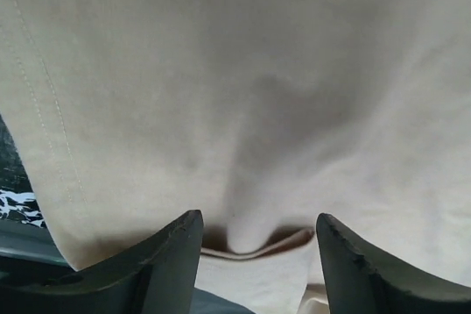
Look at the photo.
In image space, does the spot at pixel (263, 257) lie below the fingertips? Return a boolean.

true

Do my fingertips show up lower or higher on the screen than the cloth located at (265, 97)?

lower

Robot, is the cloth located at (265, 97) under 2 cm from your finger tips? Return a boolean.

false

